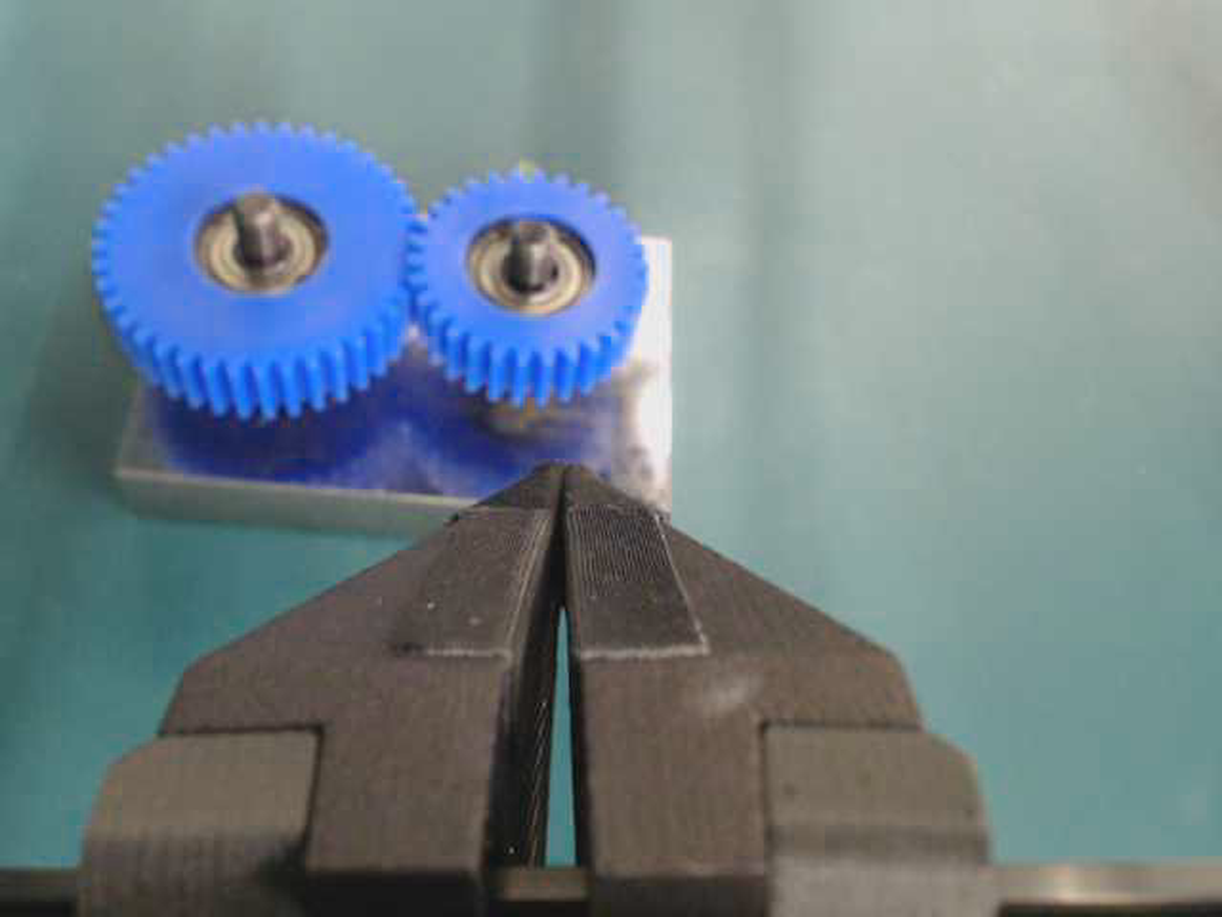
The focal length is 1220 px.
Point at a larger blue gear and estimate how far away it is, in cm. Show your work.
Location: (249, 354)
Edge pixels: (91, 259), (402, 280)
Apparent span = sqrt((402 - 91)^2 + (280 - 259)^2) = 312 px
Real span: about 7.4 cm
Distance = focal length * real span / apparent span = 1220 * 7.4 / 312 = 28.9 cm
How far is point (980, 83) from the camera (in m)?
0.458
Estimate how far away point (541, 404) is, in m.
0.302
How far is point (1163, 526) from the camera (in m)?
0.360
